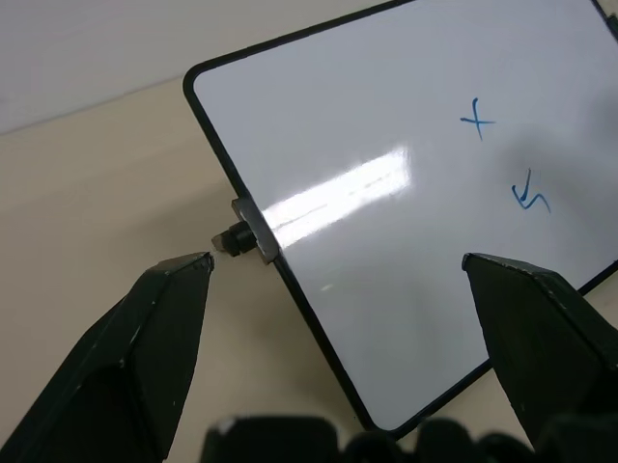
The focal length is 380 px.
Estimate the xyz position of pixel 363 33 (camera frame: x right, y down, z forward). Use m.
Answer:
(0.030, -0.109, 0.206)

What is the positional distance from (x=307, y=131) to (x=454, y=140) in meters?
0.09

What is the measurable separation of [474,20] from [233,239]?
0.670 feet

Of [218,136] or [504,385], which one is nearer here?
[504,385]

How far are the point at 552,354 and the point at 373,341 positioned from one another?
0.340 ft

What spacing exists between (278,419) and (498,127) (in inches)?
8.67

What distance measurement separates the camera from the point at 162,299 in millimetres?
70

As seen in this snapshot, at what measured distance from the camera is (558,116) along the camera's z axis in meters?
0.24

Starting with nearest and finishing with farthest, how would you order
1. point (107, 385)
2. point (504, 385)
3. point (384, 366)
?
point (107, 385) < point (504, 385) < point (384, 366)

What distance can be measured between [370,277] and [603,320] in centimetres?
11.3

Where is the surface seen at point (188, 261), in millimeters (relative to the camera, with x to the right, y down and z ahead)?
(-28, 7, 89)

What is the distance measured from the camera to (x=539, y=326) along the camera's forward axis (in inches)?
2.85

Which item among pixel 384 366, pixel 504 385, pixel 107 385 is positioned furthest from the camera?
pixel 384 366

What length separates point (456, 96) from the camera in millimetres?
216

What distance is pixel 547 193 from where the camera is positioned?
22.1 centimetres

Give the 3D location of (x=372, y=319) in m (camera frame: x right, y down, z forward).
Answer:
(0.028, 0.039, 0.171)

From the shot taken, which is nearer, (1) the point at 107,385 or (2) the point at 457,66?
(1) the point at 107,385

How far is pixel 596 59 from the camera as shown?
0.26 meters

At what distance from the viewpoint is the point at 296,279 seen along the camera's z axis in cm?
16.6

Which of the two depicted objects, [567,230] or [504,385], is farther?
[567,230]

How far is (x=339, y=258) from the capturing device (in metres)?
0.17

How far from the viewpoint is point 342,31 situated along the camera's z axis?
202 mm

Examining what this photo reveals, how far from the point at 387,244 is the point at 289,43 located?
112 mm
